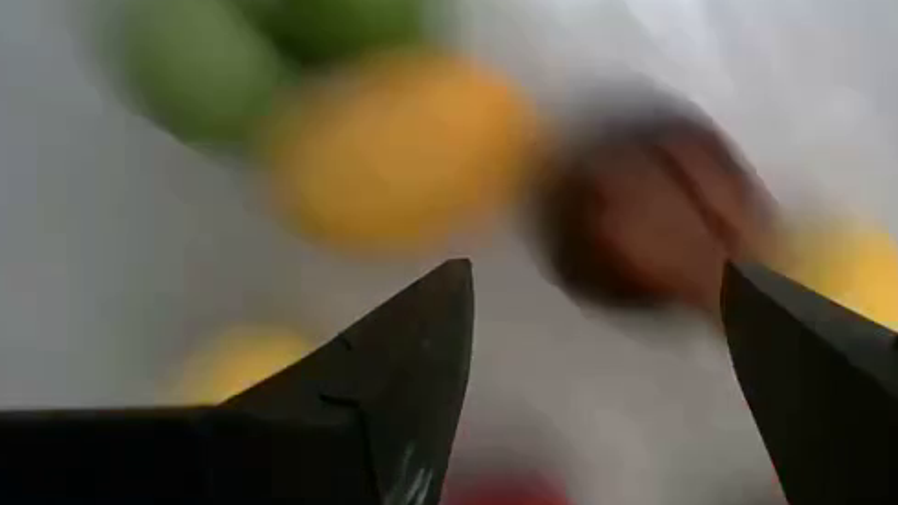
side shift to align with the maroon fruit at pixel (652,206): 2 cm to the right
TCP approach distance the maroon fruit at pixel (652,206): 7 cm
